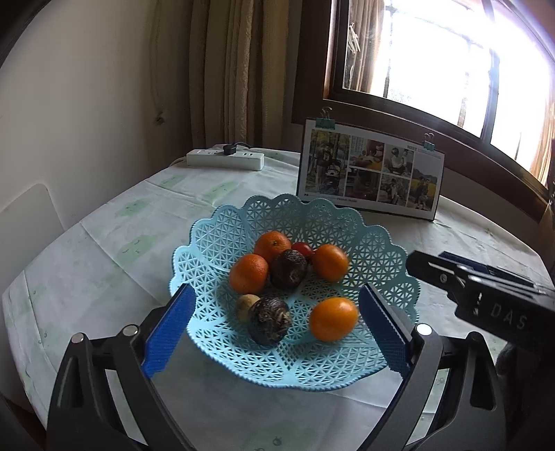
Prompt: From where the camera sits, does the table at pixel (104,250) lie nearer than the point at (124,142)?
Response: yes

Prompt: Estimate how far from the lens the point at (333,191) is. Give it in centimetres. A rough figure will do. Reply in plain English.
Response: The point at (333,191) sits about 35 cm away.

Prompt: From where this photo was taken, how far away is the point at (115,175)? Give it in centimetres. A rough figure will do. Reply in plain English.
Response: Around 55 cm.

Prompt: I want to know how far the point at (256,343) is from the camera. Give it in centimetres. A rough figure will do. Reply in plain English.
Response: It's roughly 14 cm from the lens.

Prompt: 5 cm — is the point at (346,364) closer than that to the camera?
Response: no

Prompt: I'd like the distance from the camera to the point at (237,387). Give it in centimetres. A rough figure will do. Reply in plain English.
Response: About 13 cm from the camera.

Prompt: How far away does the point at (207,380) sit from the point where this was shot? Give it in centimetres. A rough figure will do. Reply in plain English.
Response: The depth is 13 cm.

